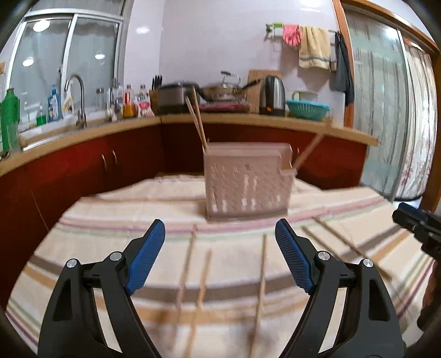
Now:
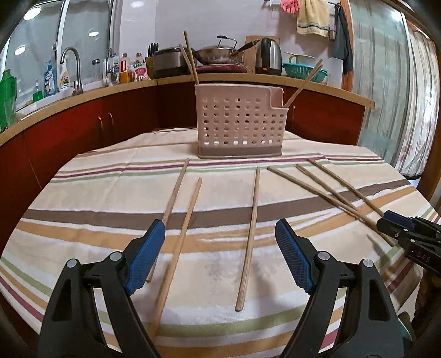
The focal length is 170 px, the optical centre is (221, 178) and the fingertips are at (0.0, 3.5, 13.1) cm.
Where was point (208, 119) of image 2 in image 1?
[217, 186]
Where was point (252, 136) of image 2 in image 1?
[260, 200]
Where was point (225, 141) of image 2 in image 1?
[233, 206]
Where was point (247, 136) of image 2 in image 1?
[255, 201]
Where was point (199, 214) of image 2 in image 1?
[212, 290]
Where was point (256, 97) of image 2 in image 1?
[265, 162]
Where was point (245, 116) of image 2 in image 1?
[253, 182]
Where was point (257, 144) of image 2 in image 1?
[265, 209]
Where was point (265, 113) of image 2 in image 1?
[273, 178]
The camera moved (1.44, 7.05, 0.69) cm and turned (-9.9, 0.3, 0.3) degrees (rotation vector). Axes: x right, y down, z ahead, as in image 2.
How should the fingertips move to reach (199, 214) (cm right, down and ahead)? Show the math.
Same point in image 1: (212, 290)
Lens distortion: too large to triangulate
Estimated depth ≈ 21.3 cm
Right of the camera = (x − centre x) × depth / focal length = (199 − 221) × 21.3 / 170 = -2.8 cm
Down from the camera = (y − centre y) × depth / focal length = (214 − 178) × 21.3 / 170 = 4.5 cm
Offset = (right, down, depth) − fingertips = (-2.8, 4.5, 21.3) − (0.0, 3.5, 13.1) = (-2.8, 1.0, 8.2) cm
Between the fingers? no
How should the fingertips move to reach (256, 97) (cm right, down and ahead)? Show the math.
Same point in image 1: (265, 162)
Lens distortion: too large to triangulate
Estimated depth ≈ 28.0 cm
Right of the camera ≈ 6.4 cm
Down from the camera ≈ -14.7 cm
Offset = (right, down, depth) − fingertips = (6.4, -14.7, 28.0) − (0.0, 3.5, 13.1) = (6.4, -18.2, 14.9) cm
Between the fingers? no
